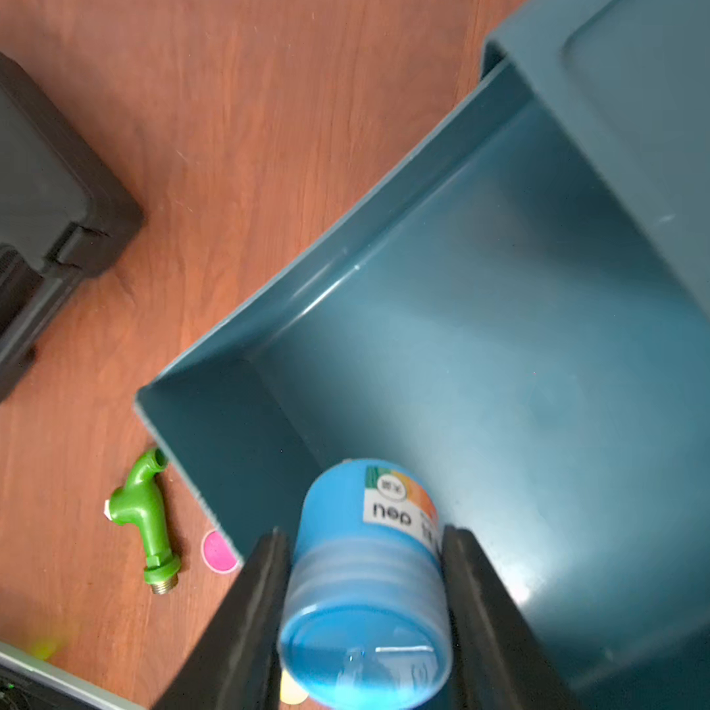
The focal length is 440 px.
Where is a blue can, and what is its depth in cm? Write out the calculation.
Pixel: (356, 547)
Opposite edges: (289, 584), (442, 584)
Apparent size = 442 − 289 = 153 px
True size ≈ 2.8 cm
Depth = focal length × true size / apparent size = 440 × 2.8 / 153 = 8.1 cm
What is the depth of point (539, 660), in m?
0.062
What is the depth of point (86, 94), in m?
0.368
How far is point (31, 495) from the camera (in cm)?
39.7
